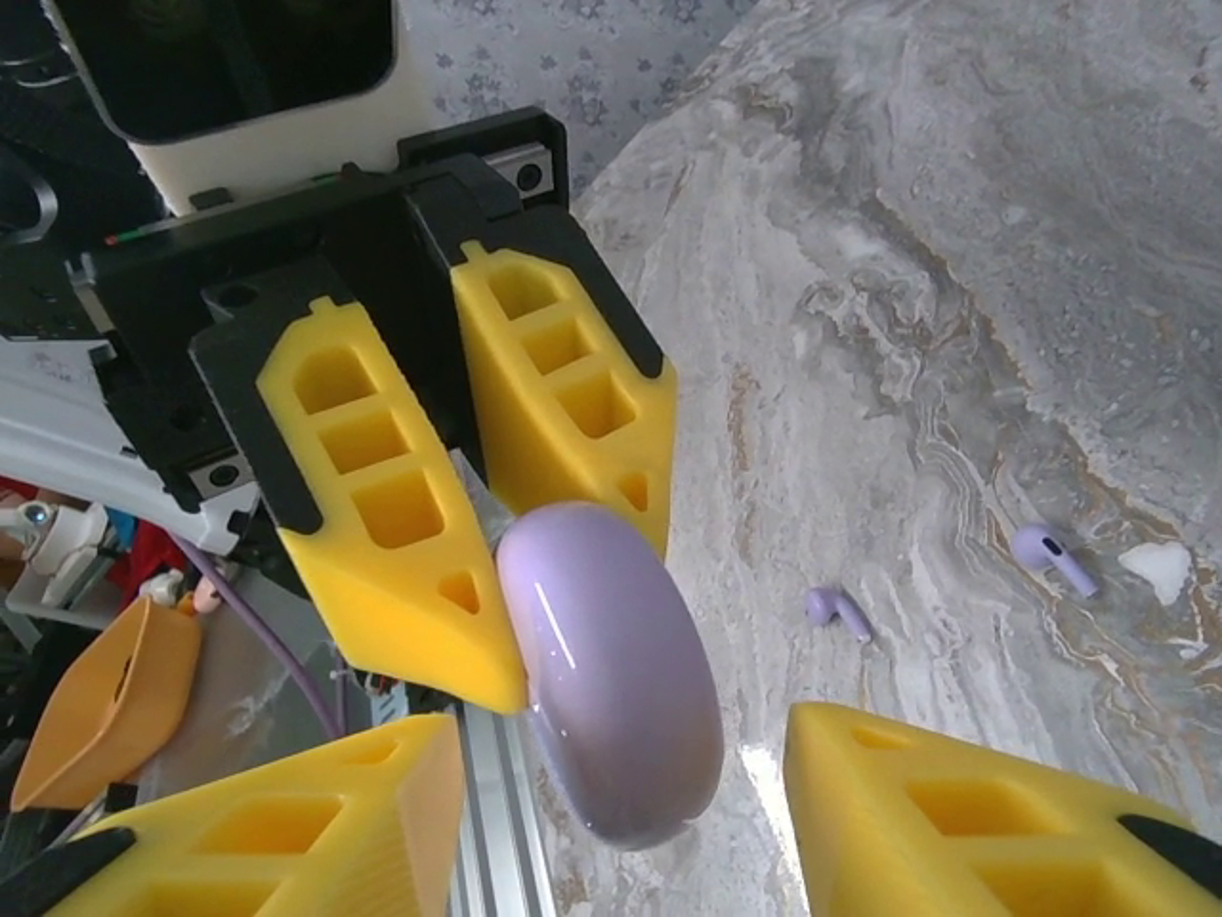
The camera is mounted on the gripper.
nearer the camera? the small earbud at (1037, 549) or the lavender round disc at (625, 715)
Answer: The lavender round disc, by the look of it.
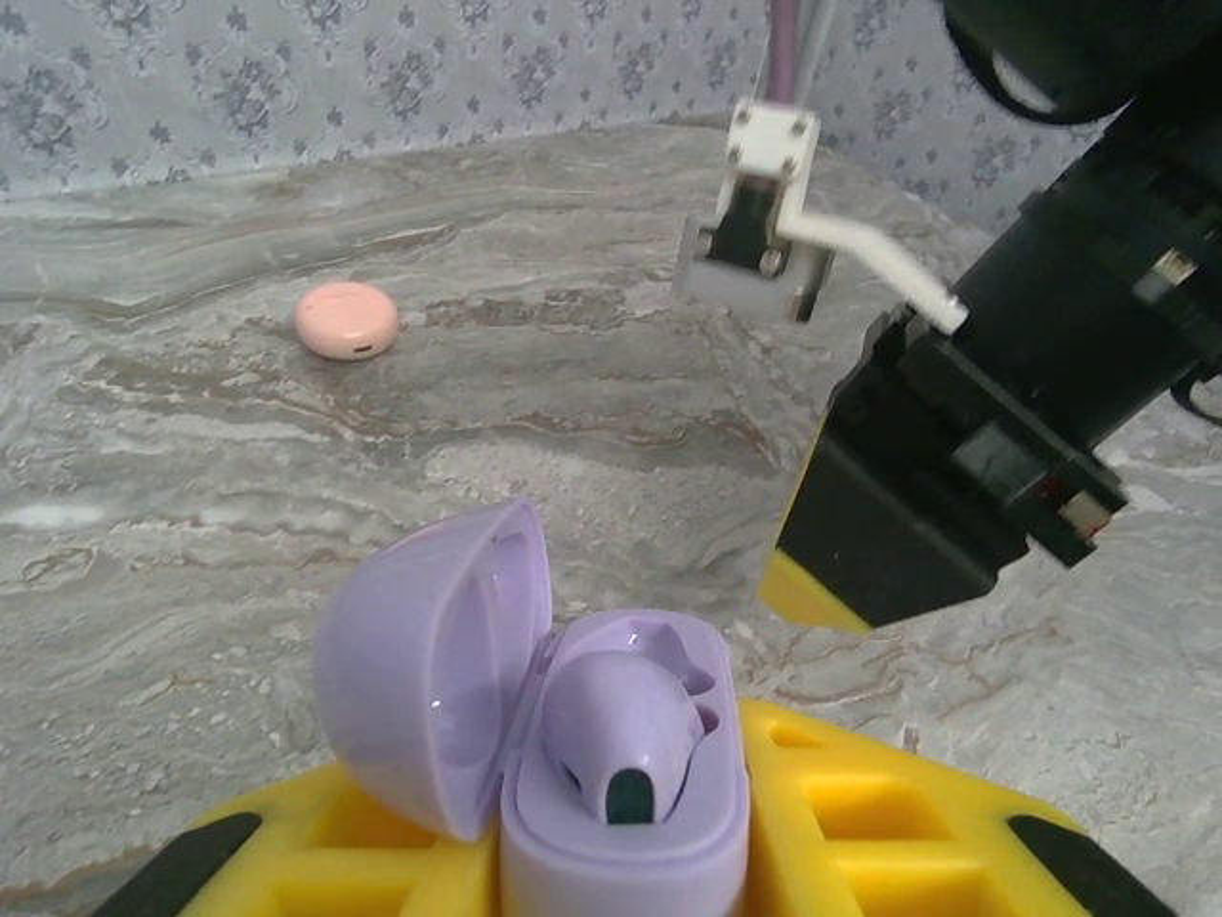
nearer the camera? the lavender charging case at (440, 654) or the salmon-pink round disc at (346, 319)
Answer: The lavender charging case, by the look of it.
